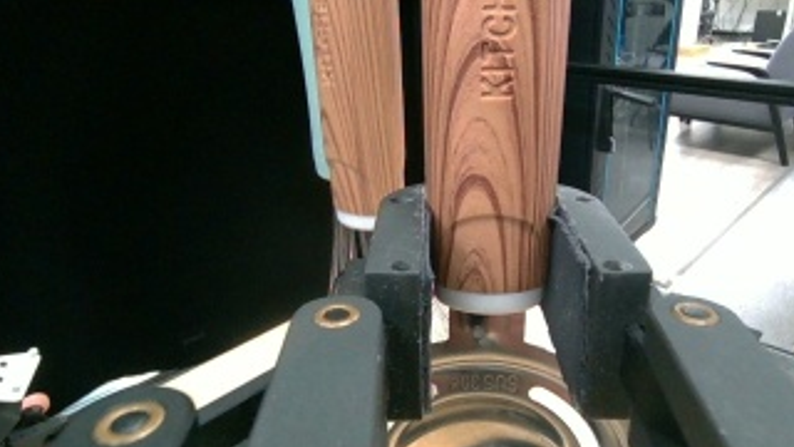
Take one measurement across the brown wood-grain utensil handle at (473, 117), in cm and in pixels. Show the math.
Real span ≈ 2.4 cm
Opposite edges: (425, 117), (562, 117)
Apparent span = 562 − 425 = 137 px
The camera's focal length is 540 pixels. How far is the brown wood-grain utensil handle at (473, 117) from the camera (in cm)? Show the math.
Distance from the camera = focal length × real span ÷ apparent span = 540 × 2.4 ÷ 137 = 9.5 cm
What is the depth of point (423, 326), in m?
0.080
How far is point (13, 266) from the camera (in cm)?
91.4
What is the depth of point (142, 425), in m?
0.059
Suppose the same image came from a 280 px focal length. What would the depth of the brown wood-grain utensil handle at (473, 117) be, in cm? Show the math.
Distance from the camera = focal length × real span ÷ apparent span = 280 × 2.4 ÷ 137 = 4.9 cm
